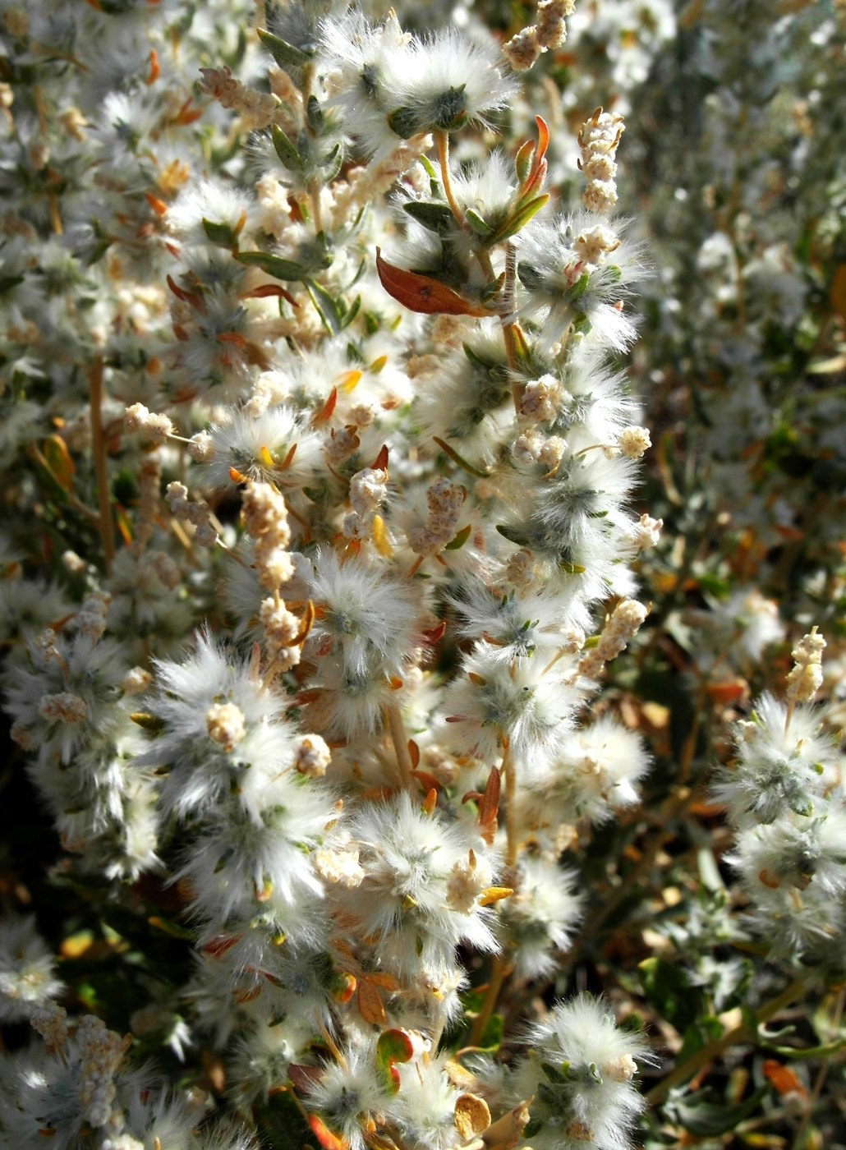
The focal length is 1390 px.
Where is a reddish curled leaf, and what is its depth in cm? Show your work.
Position in the image: (423, 292)
Edges: (376, 269), (491, 314)
Size in the image = √((491 - 376)² + (314 - 269)²) = 123 px
True size ≈ 1.9 cm
Distance from the camera = focal length × true size / size in the image = 1390 × 1.9 / 123 = 21.5 cm
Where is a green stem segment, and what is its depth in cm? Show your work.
Position in the image: (727, 1041)
Edges: (647, 1101), (811, 977)
Size in the image = √((811 - 647)² + (1101 - 977)²) = 206 px
True size ≈ 3.9 cm
Distance from the camera = focal length × true size / size in the image = 1390 × 3.9 / 206 = 26.3 cm
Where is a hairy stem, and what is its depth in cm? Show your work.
Position in the image: (100, 463)
Edges: (95, 358), (109, 574)
Size in the image = √((109 - 95)² + (574 - 358)²) = 216 px
True size ≈ 4.6 cm
Distance from the camera = focal length × true size / size in the image = 1390 × 4.6 / 216 = 29.6 cm
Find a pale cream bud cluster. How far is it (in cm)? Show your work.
Position in the image: (99, 1067)
Edges: (98, 1126), (99, 1019)
Size in the image = √((99 - 98)² + (1126 - 1019)²) = 107 px
True size ≈ 1.7 cm
Distance from the camera = focal length × true size / size in the image = 1390 × 1.7 / 107 = 22.1 cm
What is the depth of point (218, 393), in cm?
25.4
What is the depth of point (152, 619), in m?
0.275
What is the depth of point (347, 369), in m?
0.247
